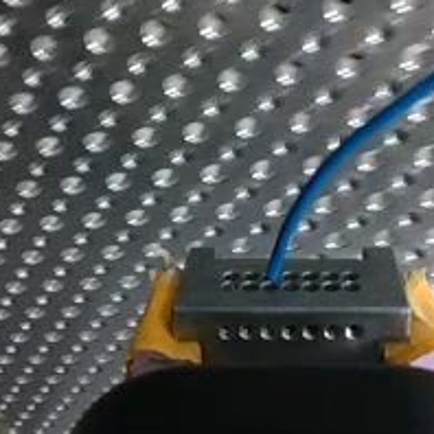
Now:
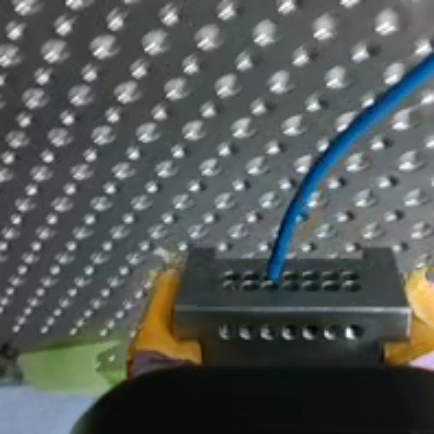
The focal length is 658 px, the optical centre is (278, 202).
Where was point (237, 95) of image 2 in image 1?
[39, 265]
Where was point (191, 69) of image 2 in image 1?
[0, 248]
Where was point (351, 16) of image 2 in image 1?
[105, 217]
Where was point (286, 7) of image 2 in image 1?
[57, 211]
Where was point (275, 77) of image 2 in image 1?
[63, 254]
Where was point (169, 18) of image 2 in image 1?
out of view
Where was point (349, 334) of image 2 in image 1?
moved
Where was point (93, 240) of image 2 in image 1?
out of view
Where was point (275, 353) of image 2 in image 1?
on the gripper
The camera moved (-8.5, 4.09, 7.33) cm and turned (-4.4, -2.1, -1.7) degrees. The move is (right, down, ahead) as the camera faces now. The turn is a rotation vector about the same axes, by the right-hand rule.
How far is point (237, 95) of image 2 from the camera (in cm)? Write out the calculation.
Same point in image 1: (39, 265)
Lens distortion: small
With the camera's turn undone = (39, 265) rotated by (4.4, 2.1, 1.7) degrees = (66, 207)
Parallax in x = 66 - 237 = -171 px
Pixels from centre = 66 - 278 = -212 px
Depth = (focal length × move right - pixels from centre × move ahead) / parallax = (658 × (-8.5) - (-212) × 7.33) / (-171) = (-5593 - (-1553.96)) / (-171) = -4039.04 / (-171) = 23.6 cm
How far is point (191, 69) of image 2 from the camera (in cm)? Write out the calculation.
Same point in image 1: (0, 248)
Lens distortion: small
With the camera's turn undone = (0, 248) rotated by (4.4, 2.1, 1.7) degrees = (28, 189)
Parallax in x = 28 - 191 = -163 px
Pixels from centre = 28 - 278 = -250 px
Depth = (focal length × move right - pixels from centre × move ahead) / parallax = (658 × (-8.5) - (-250) × 7.33) / (-163) = (-5593 - (-1832.5)) / (-163) = -3760.5 / (-163) = 23.1 cm
